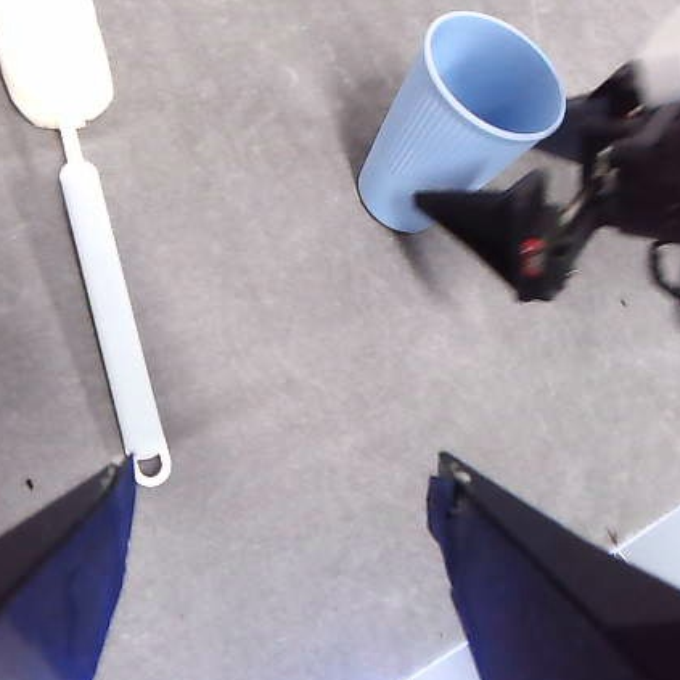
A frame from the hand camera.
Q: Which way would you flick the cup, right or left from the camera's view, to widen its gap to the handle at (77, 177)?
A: right
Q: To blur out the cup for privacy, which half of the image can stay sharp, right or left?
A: left
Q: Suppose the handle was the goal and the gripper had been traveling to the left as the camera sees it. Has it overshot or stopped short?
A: stopped short
